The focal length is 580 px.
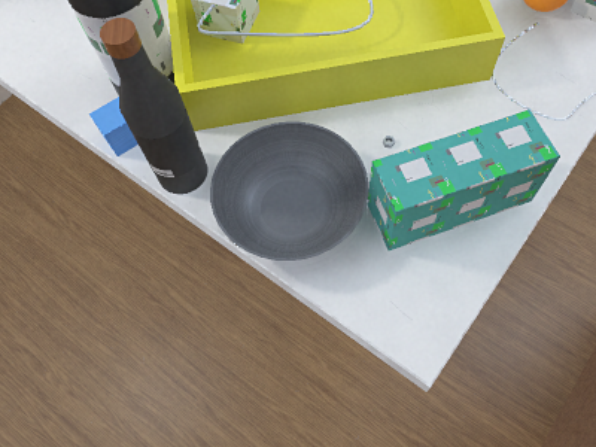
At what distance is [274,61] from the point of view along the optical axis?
2.475 ft

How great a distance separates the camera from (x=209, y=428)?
1.47 meters

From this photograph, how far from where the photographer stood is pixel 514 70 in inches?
28.72

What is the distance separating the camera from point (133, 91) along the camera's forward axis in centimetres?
53.0

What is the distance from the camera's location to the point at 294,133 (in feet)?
2.17

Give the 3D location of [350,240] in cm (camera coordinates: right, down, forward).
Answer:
(5.9, 1.9, 64.2)

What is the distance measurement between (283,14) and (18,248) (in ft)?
4.21

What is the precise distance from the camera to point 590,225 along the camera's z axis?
1647 mm

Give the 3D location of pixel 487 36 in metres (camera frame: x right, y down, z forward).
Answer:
(0.218, -0.214, 0.660)

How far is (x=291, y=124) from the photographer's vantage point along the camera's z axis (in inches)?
25.76

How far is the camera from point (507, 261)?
0.62 metres

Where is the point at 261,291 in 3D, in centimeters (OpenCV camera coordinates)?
(-10.1, 18.8, 162.1)

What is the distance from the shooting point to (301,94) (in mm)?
689
